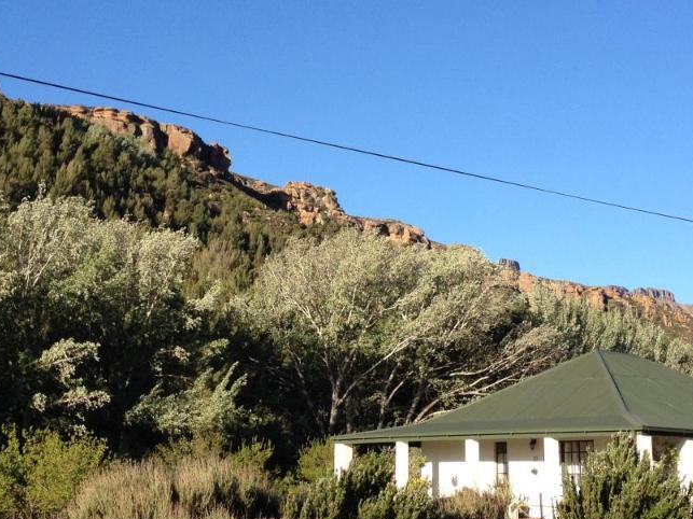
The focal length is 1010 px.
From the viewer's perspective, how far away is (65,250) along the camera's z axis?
2701 centimetres

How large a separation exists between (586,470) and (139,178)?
46708 mm

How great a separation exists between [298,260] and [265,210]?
4037 cm

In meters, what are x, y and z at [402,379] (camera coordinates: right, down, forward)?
(2.02, 4.30, 36.29)

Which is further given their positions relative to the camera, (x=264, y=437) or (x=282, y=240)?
(x=282, y=240)

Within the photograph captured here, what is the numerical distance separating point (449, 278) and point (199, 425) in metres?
13.7

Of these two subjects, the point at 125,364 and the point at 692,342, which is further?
the point at 692,342

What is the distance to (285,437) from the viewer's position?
32485mm

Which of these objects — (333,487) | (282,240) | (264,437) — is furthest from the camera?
(282,240)

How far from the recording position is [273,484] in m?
14.1

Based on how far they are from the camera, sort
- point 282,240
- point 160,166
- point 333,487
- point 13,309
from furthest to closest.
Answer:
point 160,166 > point 282,240 > point 13,309 > point 333,487

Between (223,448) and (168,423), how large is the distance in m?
1.66

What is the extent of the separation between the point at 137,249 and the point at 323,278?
27.3ft

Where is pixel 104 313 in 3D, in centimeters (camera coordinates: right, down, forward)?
(-659, 147, 2765)

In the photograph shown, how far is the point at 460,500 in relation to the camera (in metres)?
13.2

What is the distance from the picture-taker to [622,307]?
233 ft

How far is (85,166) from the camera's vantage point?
174 feet

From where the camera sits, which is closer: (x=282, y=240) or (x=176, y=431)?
(x=176, y=431)

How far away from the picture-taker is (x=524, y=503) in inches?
842

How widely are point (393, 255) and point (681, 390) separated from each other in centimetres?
1210

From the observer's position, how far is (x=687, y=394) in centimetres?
2787

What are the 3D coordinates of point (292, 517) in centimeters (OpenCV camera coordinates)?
(-57, 276, 1093)

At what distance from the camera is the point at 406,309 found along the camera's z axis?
35.4m
